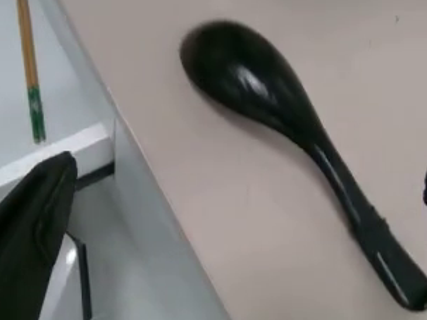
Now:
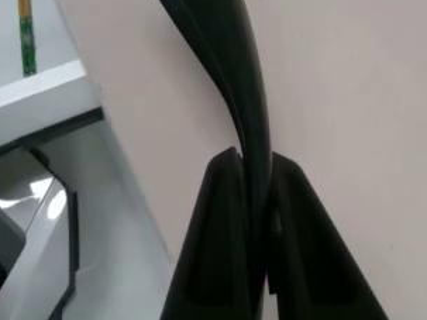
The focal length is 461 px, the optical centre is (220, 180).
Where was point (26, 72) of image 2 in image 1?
[36, 137]
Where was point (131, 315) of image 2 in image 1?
out of view
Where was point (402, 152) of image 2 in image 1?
[403, 208]
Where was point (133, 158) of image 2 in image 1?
[189, 234]
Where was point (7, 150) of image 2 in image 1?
hidden
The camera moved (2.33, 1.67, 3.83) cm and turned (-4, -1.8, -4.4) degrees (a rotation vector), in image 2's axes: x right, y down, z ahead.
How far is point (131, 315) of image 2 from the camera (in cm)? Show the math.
In image 1: out of view, so can't triangulate
Depth ~ 87.0 cm
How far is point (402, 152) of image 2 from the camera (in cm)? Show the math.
In image 1: (403, 208)
Lens distortion: small
With the camera's turn undone = (403, 208) rotated by (4, 1.8, 4.4) degrees = (418, 191)
Shift in y = 191 - 152 = 39 px
Pixels from centre = 191 - 180 = 11 px
Depth = (focal length * move down - pixels from centre * move ahead) / shift = (461 * 1.67 - 11 * 3.83) / 39 = (769.87 - 42.13) / 39 = 727.74 / 39 = 18.7 cm
